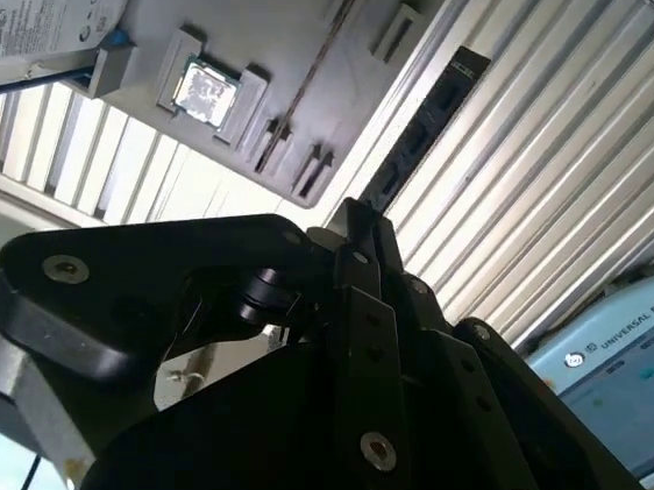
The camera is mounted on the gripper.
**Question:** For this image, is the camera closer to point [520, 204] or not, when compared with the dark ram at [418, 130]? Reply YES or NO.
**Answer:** NO

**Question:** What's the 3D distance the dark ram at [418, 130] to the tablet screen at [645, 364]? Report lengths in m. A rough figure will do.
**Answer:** approximately 0.34 metres

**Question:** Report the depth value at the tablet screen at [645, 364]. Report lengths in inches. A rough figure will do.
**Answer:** approximately 14 inches

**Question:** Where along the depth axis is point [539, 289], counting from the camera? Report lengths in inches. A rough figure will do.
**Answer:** approximately 14 inches

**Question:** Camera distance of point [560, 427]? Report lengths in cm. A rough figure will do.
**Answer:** approximately 9 centimetres

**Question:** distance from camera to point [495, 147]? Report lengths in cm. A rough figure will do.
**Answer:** approximately 31 centimetres

